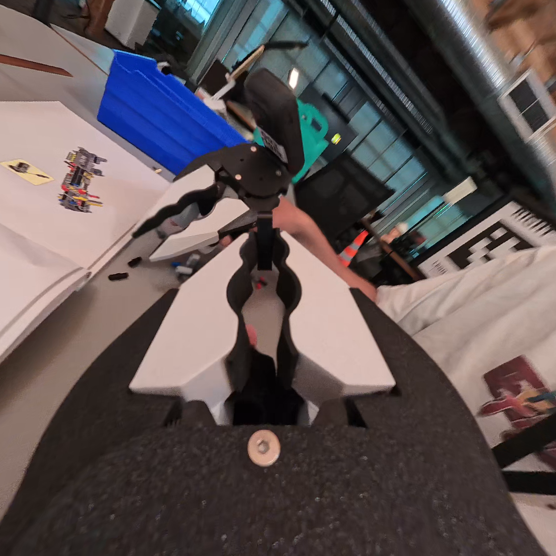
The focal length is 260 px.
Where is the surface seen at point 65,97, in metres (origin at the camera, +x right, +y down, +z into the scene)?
(-0.322, -0.273, 0.370)

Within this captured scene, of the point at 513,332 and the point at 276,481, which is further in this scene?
the point at 513,332

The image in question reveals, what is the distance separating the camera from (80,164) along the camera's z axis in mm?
292

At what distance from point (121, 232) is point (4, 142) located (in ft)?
0.430

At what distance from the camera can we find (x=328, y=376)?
6.8 centimetres

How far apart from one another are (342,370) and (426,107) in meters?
6.377

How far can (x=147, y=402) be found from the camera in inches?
2.41

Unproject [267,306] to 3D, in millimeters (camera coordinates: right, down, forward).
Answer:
(-16, 39, 383)

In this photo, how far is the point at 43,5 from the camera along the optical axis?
0.487 meters

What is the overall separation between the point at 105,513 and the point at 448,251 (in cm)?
88.7

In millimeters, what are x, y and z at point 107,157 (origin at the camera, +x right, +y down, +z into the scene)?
(-232, -166, 339)

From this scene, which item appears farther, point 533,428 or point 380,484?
point 533,428

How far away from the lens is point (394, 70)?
458.5cm

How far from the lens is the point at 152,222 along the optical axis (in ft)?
0.784

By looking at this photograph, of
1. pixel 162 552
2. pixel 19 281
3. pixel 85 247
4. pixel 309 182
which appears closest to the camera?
pixel 162 552

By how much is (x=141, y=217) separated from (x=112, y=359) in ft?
0.930

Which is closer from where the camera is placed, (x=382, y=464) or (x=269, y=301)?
(x=382, y=464)

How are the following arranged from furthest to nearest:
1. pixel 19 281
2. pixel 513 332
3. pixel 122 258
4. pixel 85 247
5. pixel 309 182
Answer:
pixel 309 182 > pixel 513 332 > pixel 122 258 > pixel 85 247 > pixel 19 281

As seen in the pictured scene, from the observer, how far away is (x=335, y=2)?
4342mm

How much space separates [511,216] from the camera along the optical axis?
677mm

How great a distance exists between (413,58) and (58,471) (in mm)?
6055

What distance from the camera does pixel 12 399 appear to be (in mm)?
137

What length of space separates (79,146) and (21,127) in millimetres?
56
